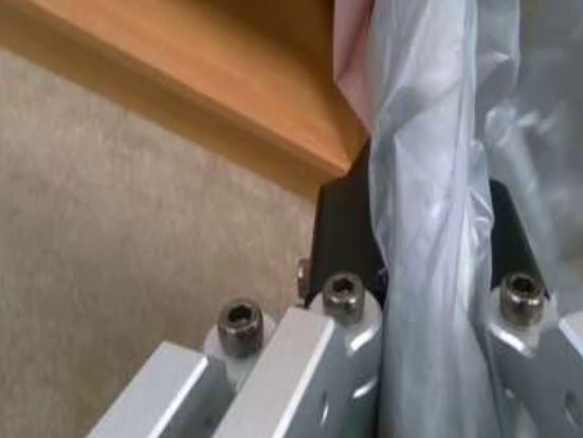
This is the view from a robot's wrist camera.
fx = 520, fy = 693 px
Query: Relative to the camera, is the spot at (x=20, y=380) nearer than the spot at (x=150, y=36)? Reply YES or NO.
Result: YES.
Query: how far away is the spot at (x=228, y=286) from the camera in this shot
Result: Roughly 481 millimeters.
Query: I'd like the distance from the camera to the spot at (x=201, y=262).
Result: Roughly 478 millimeters.
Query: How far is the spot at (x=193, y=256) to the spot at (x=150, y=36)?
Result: Roughly 149 millimeters.
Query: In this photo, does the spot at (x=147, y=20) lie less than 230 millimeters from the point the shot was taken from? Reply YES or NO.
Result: NO.
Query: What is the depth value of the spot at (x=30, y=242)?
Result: Roughly 422 millimeters.
